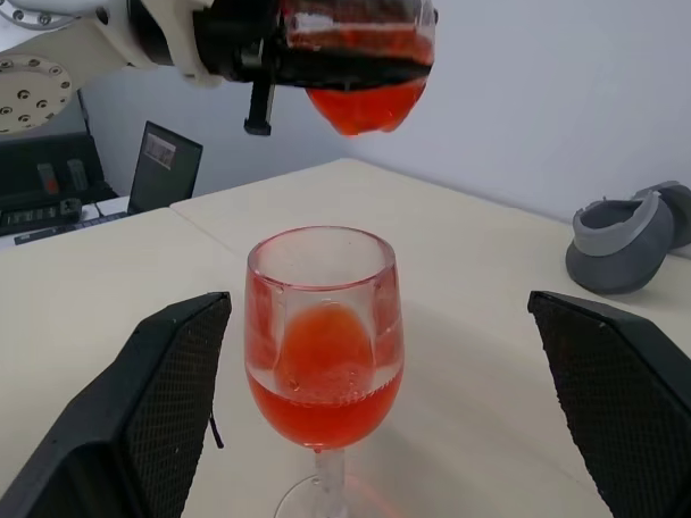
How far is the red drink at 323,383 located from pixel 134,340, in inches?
4.3
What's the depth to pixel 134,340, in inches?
2.8
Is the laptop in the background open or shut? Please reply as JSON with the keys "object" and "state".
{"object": "laptop", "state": "open"}
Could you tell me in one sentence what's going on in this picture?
A robot arm holds a clear container of red liquid above a pale table where a stemmed glass stands between two black gripper fingers, with a laptop and grey shoes in the background.
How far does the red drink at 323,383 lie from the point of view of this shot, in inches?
6.7
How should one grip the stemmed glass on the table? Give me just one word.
Gently
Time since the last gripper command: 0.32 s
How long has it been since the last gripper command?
0.32 seconds
